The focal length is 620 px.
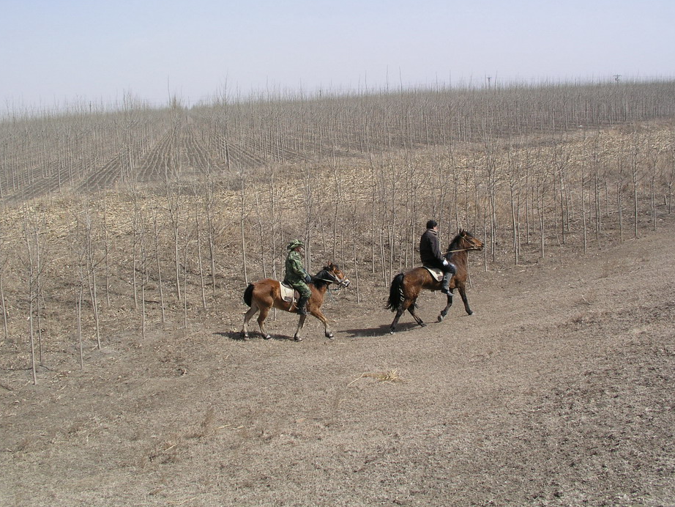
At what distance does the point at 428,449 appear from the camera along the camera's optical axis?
18.5ft

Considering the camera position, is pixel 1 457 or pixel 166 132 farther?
pixel 166 132

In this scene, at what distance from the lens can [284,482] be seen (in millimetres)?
5438

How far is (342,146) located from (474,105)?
46.7 ft

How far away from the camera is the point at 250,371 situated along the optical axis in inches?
344

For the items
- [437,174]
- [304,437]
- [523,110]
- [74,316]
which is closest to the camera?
[304,437]

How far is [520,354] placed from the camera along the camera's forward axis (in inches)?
312

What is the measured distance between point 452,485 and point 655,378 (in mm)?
2721

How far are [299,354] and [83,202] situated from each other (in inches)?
499

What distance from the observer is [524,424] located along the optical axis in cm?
580

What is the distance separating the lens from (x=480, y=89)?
6147cm

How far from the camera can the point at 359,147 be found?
104ft

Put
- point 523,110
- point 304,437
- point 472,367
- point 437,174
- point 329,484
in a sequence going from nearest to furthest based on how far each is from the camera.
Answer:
point 329,484
point 304,437
point 472,367
point 437,174
point 523,110

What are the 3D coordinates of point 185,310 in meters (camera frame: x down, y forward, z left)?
(1.02, 11.07, 2.74)

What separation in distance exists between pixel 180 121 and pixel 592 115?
89.6 feet

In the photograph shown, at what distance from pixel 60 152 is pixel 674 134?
2942 centimetres

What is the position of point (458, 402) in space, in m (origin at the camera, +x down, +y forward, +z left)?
(1.60, 6.64, -1.30)

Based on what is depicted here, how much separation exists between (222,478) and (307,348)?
14.1 feet

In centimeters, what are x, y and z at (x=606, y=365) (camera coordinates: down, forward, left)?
(124, 688, -300)

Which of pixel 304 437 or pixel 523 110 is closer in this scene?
pixel 304 437

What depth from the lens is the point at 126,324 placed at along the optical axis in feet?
37.8

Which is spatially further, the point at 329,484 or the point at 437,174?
the point at 437,174

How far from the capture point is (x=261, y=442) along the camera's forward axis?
6396 mm
